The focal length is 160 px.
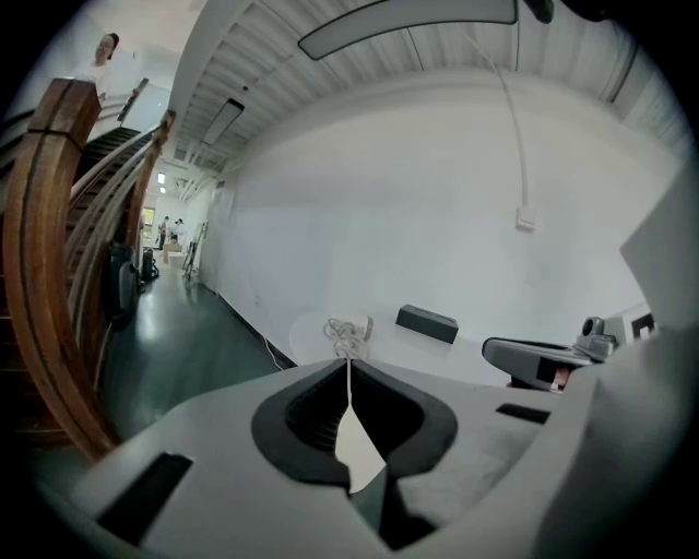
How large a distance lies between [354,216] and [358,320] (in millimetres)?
707

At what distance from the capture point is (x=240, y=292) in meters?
1.688

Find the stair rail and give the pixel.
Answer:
[44,272]

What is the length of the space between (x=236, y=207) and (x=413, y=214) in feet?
7.264

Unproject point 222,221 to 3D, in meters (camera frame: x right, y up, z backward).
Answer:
(-1.923, 0.887, -2.076)

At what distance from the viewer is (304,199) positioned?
1192 mm

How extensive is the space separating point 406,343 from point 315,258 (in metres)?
0.799

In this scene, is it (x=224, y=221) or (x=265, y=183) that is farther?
(x=224, y=221)

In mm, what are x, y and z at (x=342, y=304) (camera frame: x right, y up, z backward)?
(-38, -150, -981)

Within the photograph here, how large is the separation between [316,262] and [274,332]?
2.512 ft

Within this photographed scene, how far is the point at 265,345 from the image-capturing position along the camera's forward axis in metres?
1.434

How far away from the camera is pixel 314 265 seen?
1.110m

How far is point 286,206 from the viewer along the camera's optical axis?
130.0 cm

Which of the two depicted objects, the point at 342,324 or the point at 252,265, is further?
the point at 252,265

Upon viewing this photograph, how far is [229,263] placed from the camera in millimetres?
1873

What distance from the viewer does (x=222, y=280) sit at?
201.7 centimetres

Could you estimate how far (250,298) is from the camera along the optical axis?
5.136 ft

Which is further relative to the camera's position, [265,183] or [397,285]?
[265,183]
